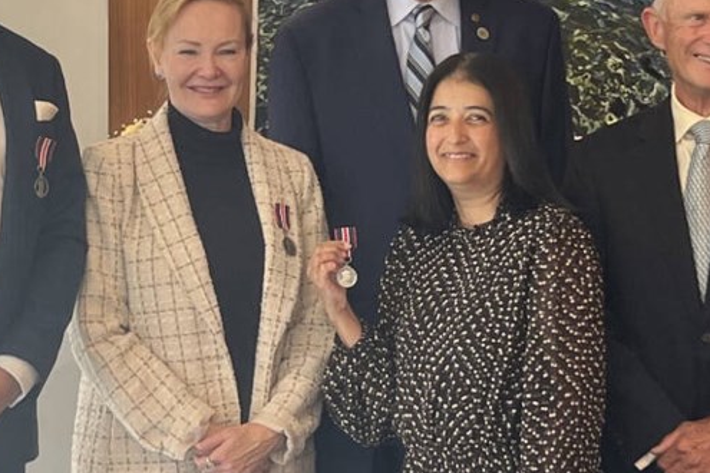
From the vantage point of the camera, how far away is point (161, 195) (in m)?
2.16

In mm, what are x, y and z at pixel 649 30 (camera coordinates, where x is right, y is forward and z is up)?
(557, 2424, 391)

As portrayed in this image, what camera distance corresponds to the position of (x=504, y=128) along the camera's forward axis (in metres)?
2.10

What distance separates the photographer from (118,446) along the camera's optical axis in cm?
213

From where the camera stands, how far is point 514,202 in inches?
83.7

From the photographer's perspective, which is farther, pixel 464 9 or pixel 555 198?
pixel 464 9

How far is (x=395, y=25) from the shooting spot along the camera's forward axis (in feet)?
8.11

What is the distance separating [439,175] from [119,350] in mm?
617

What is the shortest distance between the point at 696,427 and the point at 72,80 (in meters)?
1.72

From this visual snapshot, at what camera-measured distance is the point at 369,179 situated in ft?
7.84

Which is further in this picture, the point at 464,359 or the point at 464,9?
the point at 464,9

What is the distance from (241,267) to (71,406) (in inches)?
44.1

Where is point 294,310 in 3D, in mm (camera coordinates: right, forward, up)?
(-107, 2226, -130)

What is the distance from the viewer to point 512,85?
83.4 inches

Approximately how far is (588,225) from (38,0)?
151 cm

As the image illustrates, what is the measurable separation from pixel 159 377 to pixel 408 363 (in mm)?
416

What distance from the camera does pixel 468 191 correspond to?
2138mm

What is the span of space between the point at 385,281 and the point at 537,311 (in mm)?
308

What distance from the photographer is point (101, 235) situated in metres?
2.17

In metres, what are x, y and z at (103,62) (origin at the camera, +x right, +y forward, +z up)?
(-0.63, 3.13, 0.44)
